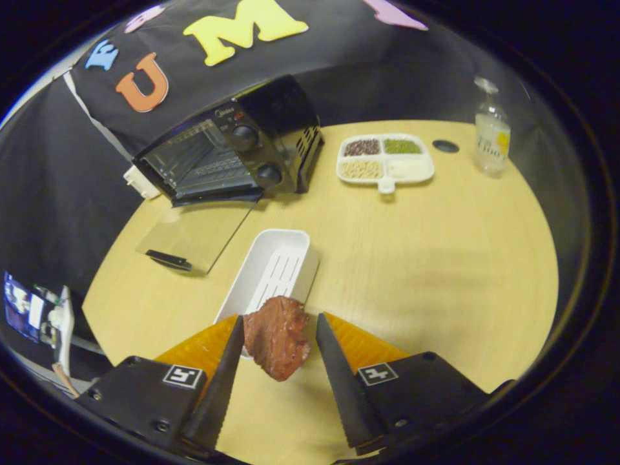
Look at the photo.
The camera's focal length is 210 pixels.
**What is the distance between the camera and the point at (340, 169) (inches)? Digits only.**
13.5

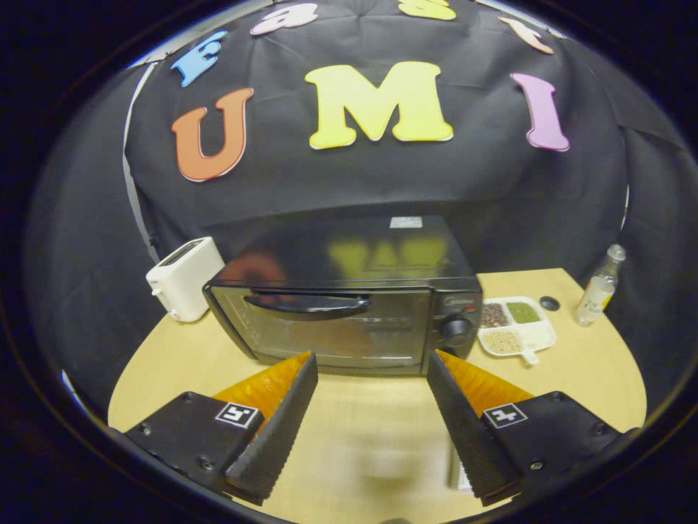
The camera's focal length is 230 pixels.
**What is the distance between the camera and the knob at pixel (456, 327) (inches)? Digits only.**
8.2

